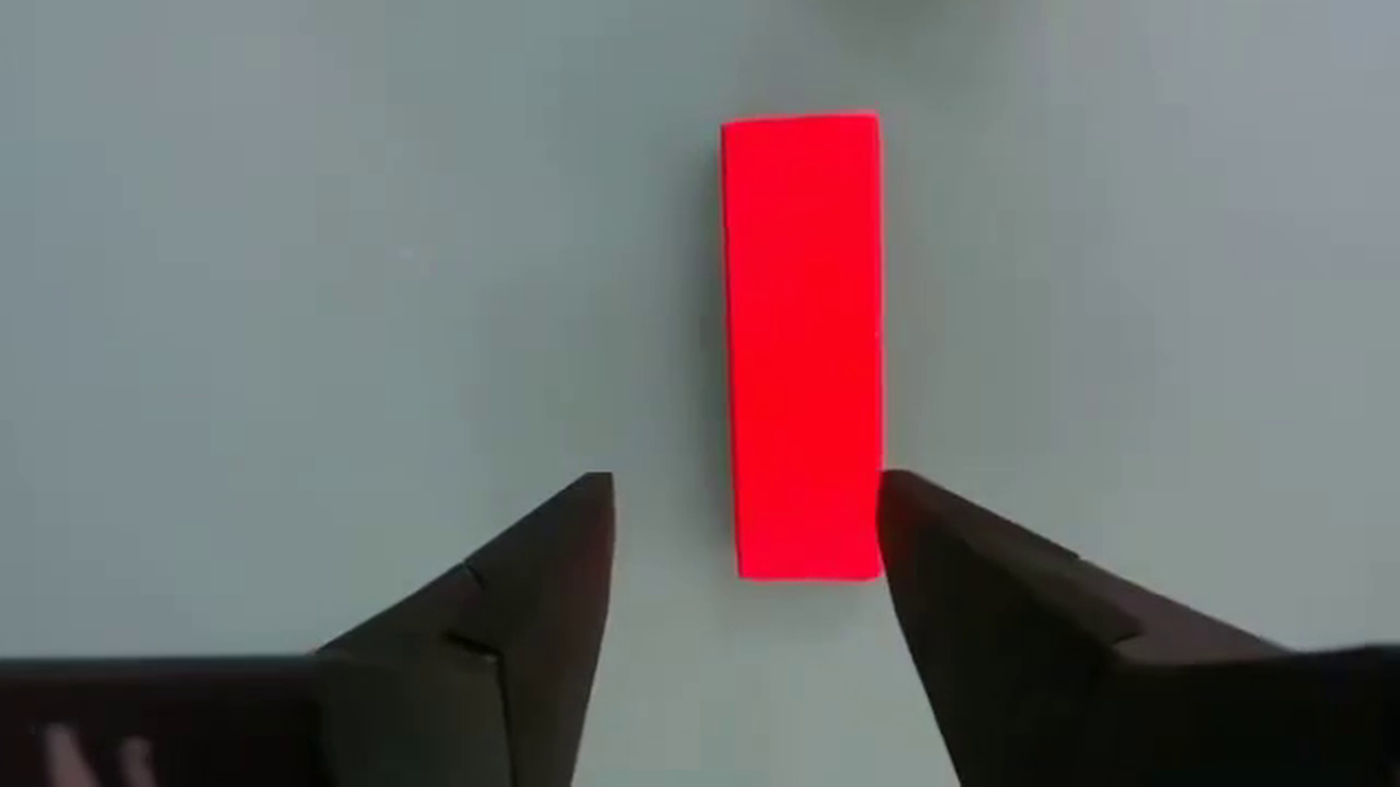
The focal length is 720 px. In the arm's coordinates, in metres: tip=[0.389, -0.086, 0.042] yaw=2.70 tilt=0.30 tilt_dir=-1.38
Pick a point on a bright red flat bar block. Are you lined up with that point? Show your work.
Bright red flat bar block: at (803, 346)
Where the gripper would land: (780, 456)
Gap right in the image ≈ 0.004 m
Gap up in the image ≈ 0.023 m
Image right, in the arm's axes = (cos(yaw), sin(yaw)) = (cos(2.70), sin(2.70)) = (-0.904, 0.427)
Image up, in the arm's axes = (-sin(yaw), cos(yaw)) = (-0.427, -0.904)
Move = gap right × image right + gap up × image up = 0.004 × (-0.904, 0.427) + 0.023 × (-0.427, -0.904) = (-0.013, -0.019) m
Goal = tip + move = (0.389, -0.086) + (-0.013, -0.019) = (0.376, -0.105) m
Length of the move = √((-0.013)² + (-0.019)²) = 0.023 m
Lined up (within 0.02 m)? 0.023 ≥ 0.02, so no
